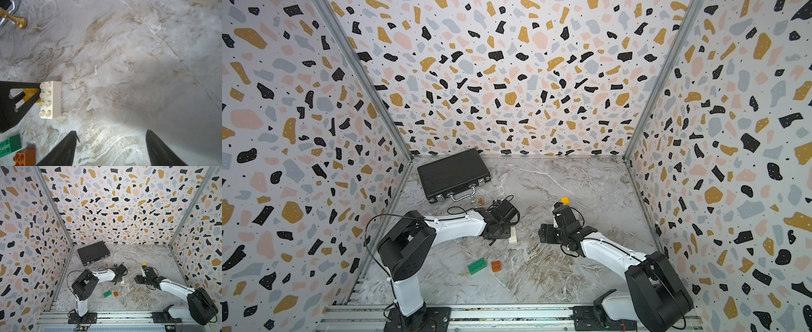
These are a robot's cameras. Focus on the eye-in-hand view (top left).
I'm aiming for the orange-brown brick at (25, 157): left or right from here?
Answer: The orange-brown brick at (25, 157) lies to the gripper's left.
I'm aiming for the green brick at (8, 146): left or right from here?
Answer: The green brick at (8, 146) lies to the gripper's left.
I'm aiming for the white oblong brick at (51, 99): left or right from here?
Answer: The white oblong brick at (51, 99) lies to the gripper's left.
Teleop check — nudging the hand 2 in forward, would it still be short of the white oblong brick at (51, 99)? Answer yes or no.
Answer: yes
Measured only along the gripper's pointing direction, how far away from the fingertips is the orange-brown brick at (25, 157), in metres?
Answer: Looking down the gripper's axis, the fingertips are behind the orange-brown brick at (25, 157) by 0.039 m.
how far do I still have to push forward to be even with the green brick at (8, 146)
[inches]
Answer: The green brick at (8, 146) lies ahead of the gripper tips, along the gripper axis, by 2.4 in.
